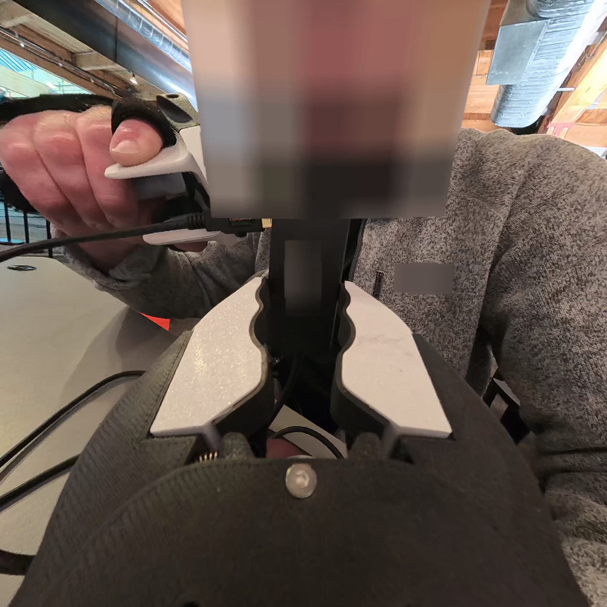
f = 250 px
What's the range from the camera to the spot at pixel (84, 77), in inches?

Looks like 193.7 in.

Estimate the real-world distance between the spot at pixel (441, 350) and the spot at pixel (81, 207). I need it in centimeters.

approx 33.2 cm

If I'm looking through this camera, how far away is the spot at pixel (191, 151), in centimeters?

I'd say 13.4 cm.

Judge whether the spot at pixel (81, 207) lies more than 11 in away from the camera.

No

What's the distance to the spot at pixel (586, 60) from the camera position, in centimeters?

Close to 235.1 cm.

